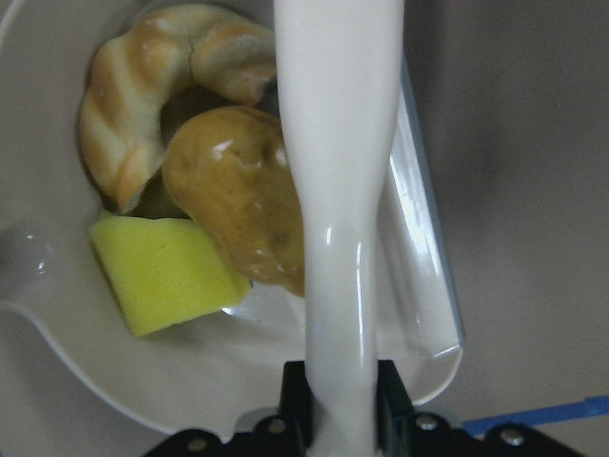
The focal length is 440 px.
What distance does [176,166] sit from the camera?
151mm

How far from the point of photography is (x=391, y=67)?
0.428ft

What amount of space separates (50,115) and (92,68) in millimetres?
23

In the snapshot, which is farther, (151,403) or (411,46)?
(411,46)

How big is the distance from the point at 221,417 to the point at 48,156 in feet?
0.410

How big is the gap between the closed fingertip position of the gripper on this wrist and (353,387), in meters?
0.029

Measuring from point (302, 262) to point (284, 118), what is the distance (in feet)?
0.161

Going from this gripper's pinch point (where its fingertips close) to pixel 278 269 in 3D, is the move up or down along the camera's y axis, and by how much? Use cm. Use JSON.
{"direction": "up", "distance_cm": 4.5}

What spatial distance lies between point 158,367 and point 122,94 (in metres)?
0.108

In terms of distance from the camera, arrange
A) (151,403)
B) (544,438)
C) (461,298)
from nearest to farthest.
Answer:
1. (544,438)
2. (151,403)
3. (461,298)

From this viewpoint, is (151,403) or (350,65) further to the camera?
(151,403)

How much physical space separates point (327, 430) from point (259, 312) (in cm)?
10.3

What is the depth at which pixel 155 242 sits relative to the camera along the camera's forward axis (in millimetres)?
161

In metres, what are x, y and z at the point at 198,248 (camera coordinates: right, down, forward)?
(-0.041, 0.008, 0.162)

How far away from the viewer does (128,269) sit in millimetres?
165

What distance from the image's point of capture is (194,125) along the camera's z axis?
5.87 inches

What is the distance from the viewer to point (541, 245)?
0.708ft

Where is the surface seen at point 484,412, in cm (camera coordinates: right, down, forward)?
(9.7, 10.4, 24.4)

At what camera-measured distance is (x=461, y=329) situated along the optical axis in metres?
0.230

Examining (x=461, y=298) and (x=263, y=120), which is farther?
(x=461, y=298)

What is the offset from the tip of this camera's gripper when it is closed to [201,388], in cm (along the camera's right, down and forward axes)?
(-5.8, 1.1, 3.2)

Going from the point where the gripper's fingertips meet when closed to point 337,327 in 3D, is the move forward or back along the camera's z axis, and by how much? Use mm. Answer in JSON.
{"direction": "back", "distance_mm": 25}

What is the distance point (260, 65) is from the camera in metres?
0.165

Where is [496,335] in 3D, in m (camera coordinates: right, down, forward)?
(0.098, 0.058, 0.231)

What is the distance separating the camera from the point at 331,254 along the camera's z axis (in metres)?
0.134

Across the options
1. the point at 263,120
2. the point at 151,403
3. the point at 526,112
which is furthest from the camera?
the point at 526,112

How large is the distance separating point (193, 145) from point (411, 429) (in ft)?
0.353
